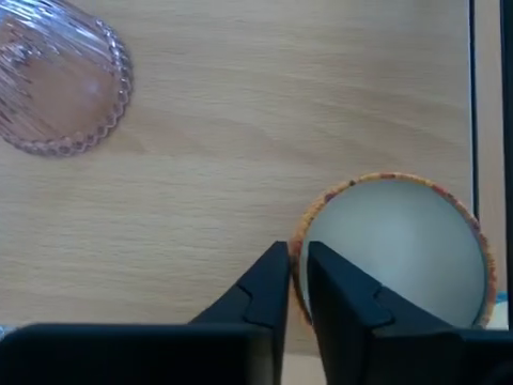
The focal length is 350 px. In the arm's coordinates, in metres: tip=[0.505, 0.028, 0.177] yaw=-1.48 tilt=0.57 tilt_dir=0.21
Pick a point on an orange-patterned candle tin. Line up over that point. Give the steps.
Orange-patterned candle tin: at (400, 251)
Where the gripper would land: (295, 259)
Offset right in the picture ≈ 0.032 m
Offset up in the picture ≈ 0.001 m
Picture right, in the arm's axes = (cos(yaw), sin(yaw)) = (cos(-1.48), sin(-1.48)) = (0.091, -0.996)
Picture up, in the arm's axes = (-sin(yaw), cos(yaw)) = (0.996, 0.091)
Move = offset right * picture right + offset up * picture up = 0.032 * (0.091, -0.996) + 0.001 * (0.996, 0.091) = (0.004, -0.032) m
New position = tip + move = (0.505, 0.028) + (0.004, -0.032) = (0.509, -0.004) m
Distance to move = sqrt(0.004^2 + (-0.032)^2) = 0.032 m
Lined up to begin with (within 0.02 m)? 0.032 >= 0.02, so no
